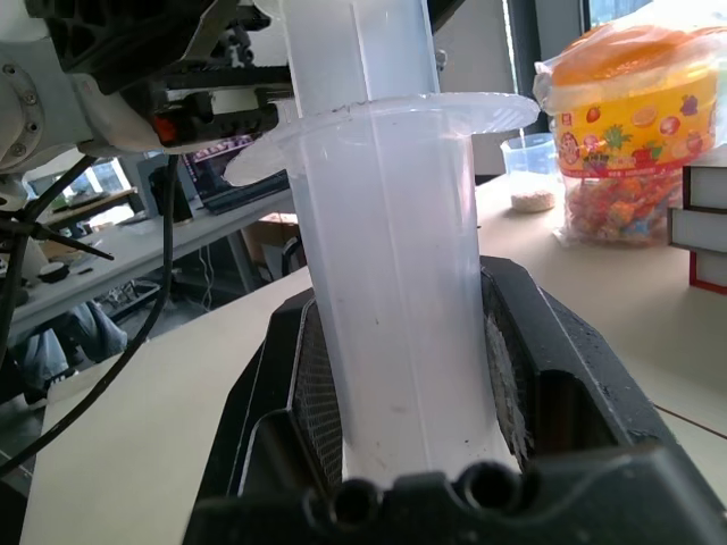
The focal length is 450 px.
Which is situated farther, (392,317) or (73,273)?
(73,273)

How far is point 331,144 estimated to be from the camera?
2.78 inches

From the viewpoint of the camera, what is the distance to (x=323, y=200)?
74 mm

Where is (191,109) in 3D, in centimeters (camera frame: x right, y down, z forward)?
(-5.8, -5.6, 15.3)

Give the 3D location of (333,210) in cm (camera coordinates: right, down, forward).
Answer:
(-0.4, -1.0, 7.4)

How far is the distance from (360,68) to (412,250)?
0.031m

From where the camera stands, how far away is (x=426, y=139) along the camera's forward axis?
0.230ft

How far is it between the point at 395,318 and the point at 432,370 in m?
0.012

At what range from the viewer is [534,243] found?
520mm

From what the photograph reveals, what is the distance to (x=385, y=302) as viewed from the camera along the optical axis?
2.99 inches

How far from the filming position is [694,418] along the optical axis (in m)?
0.250

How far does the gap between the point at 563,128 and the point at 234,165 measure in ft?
1.426

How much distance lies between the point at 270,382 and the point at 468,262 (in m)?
0.038

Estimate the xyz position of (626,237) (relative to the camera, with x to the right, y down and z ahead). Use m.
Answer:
(0.262, -0.034, 0.436)

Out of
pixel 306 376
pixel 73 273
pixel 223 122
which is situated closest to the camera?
pixel 306 376

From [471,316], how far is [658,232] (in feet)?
1.425

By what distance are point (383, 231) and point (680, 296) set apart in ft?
1.252

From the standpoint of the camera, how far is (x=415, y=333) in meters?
0.077

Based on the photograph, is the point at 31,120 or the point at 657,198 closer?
the point at 31,120

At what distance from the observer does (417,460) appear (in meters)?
0.084

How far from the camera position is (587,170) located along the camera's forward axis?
1.395 ft

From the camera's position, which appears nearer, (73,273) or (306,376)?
(306,376)

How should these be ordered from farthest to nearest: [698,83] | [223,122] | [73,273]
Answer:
[73,273]
[698,83]
[223,122]
